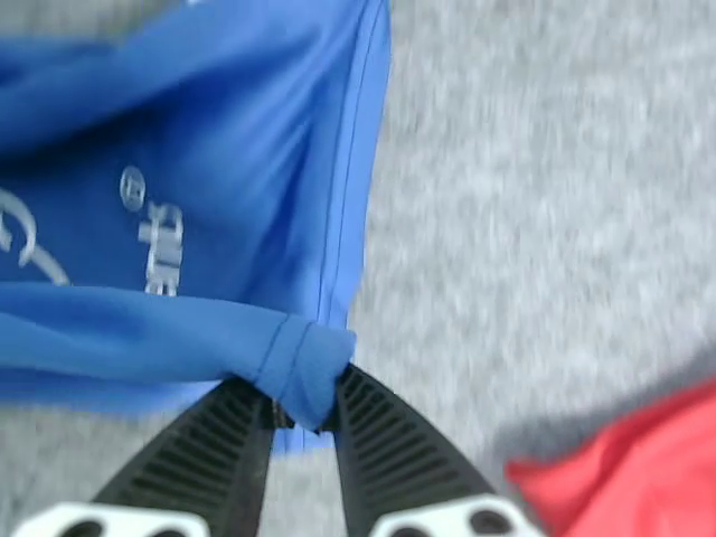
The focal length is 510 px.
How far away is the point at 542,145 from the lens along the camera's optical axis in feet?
0.653

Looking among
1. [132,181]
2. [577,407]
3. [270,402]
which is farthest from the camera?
[577,407]

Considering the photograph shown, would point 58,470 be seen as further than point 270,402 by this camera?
Yes

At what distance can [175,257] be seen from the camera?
18.6cm

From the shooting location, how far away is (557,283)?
0.209 meters

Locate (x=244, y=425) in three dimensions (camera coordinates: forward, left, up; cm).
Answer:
(9.9, 2.1, -3.2)

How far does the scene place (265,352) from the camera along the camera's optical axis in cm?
11.2

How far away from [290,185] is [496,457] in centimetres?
14.7

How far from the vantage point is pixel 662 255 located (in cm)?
20.6

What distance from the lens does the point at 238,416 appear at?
101mm

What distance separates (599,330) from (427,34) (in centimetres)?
13.8

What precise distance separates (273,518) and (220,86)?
0.601ft

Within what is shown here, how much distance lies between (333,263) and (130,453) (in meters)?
0.133

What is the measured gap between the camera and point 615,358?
214mm

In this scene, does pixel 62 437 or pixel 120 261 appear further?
pixel 62 437

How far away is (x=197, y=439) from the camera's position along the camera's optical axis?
9.3cm

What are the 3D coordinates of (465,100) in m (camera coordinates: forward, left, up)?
(0.196, -0.045, 0.062)

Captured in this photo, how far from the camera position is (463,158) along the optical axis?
0.200m

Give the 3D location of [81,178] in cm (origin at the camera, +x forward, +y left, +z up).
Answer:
(18.4, 9.7, 3.0)

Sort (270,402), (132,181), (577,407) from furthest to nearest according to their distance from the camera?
(577,407) > (132,181) > (270,402)

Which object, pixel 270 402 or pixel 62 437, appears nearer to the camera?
pixel 270 402

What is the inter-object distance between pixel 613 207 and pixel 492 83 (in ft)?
0.226

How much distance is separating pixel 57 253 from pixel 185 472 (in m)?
0.135
